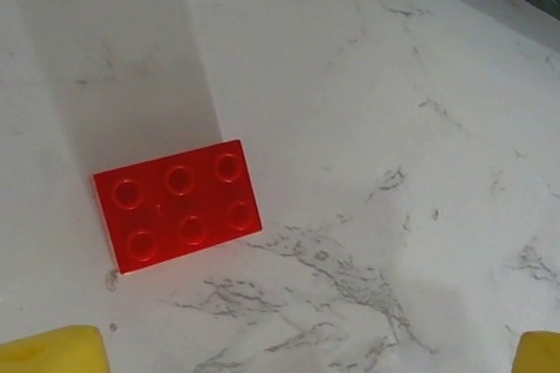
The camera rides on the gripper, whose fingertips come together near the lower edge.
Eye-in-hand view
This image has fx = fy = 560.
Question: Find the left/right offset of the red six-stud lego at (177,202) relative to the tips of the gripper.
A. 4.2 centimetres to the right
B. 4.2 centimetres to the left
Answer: B

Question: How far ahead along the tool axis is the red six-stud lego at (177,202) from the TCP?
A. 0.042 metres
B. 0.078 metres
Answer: B

